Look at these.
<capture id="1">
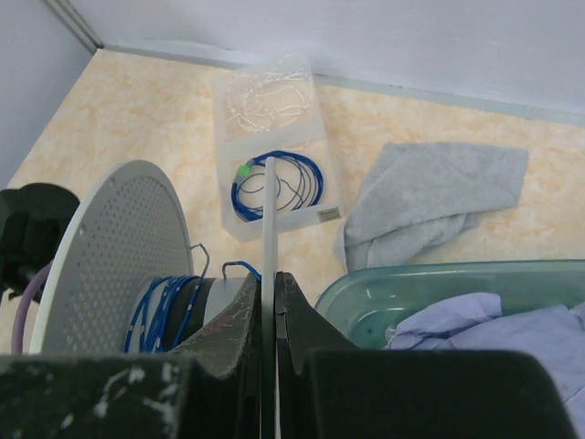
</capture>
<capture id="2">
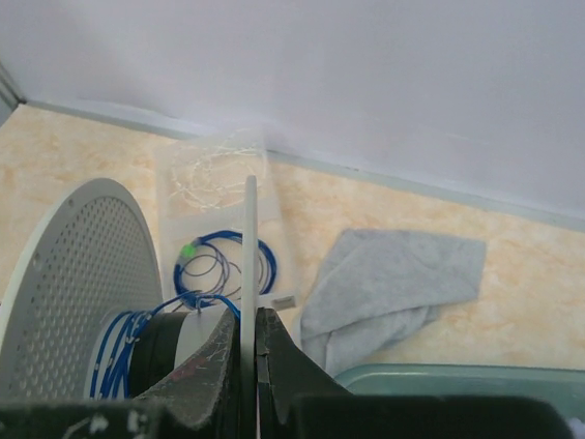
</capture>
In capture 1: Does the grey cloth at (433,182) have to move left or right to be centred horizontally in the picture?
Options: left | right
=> left
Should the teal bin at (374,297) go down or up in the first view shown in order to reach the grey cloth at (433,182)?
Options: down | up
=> up
